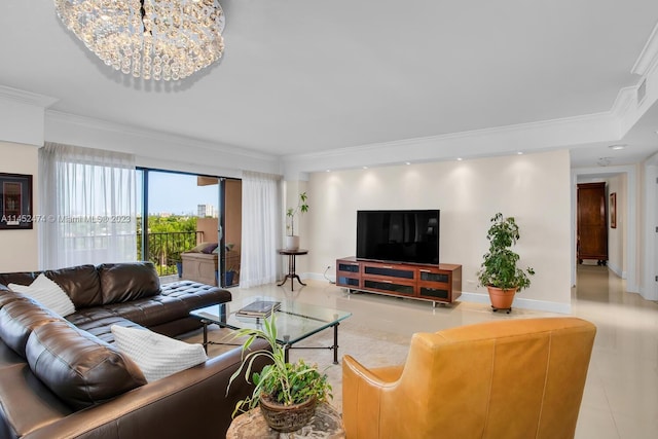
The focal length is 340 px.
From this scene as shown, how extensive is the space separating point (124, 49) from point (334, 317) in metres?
2.64

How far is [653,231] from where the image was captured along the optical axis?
17.8 feet

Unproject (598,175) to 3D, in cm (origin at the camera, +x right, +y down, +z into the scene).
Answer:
(561, -92, 698)

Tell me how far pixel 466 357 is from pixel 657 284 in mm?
6302

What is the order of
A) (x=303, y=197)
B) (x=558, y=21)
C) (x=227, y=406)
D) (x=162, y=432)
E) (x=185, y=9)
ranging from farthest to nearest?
(x=303, y=197), (x=558, y=21), (x=185, y=9), (x=227, y=406), (x=162, y=432)

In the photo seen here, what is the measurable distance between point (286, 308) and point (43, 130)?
3413 mm

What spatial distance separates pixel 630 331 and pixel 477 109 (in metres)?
3.18

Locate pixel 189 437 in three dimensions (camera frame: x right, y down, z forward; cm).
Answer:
(-56, 88, 136)

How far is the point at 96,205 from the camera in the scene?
440 cm

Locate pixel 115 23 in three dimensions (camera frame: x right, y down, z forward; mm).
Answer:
(-1225, -1128, 1931)

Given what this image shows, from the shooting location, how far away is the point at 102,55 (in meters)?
2.15

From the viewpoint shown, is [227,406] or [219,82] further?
[219,82]

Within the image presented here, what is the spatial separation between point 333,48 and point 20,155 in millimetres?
3585

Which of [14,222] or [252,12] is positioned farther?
[14,222]

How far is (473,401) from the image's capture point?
4.17 feet

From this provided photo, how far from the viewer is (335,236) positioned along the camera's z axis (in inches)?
274

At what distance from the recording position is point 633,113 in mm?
3475

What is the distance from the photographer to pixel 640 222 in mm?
5781

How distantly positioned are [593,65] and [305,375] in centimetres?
341

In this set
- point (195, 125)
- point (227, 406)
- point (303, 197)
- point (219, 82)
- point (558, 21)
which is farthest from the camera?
point (303, 197)

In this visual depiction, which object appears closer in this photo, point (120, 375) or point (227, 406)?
point (120, 375)

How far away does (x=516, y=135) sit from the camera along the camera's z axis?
4680 millimetres

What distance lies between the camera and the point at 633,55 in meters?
2.68
